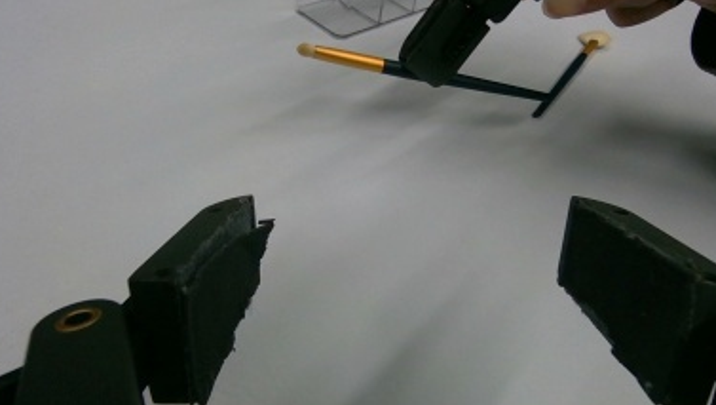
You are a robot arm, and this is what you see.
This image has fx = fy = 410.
Check the photo: how much farther is pixel (481, 229) than pixel (677, 396)? Write numbers in words.
Answer: One hundred forty-five millimetres
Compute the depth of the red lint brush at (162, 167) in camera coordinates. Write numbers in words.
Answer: Not in view
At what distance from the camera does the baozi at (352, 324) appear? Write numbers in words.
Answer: Not found
Give the pixel coordinates of a brush.
Answer: (352, 57)
